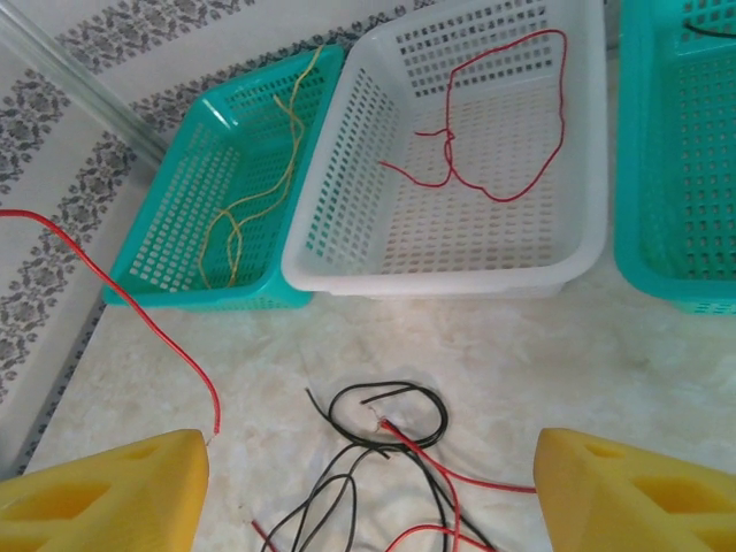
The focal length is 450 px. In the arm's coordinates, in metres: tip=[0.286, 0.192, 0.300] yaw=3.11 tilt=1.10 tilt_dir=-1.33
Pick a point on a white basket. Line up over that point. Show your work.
White basket: pixel (374, 235)
Going straight down, the gripper lands at: (560, 536)
Offset right in the image ≈ -0.126 m
Offset up in the image ≈ 0.292 m
Image right, in the arm's axes = (cos(yaw), sin(yaw)) = (cos(3.11), sin(3.11)) = (-1.000, 0.032)
Image up, in the arm's axes = (-sin(yaw), cos(yaw)) = (-0.032, -1.000)
Move = offset right * image right + offset up * image up = -0.126 * (-1.000, 0.032) + 0.292 * (-0.032, -1.000) = (0.117, -0.296) m
Goal = tip + move = (0.286, 0.192) + (0.117, -0.296) = (0.403, -0.104) m
Length of the move = sqrt(0.117^2 + (-0.296)^2) = 0.318 m
Lined up to begin with (within 0.02 m)? 0.318 >= 0.02, so no
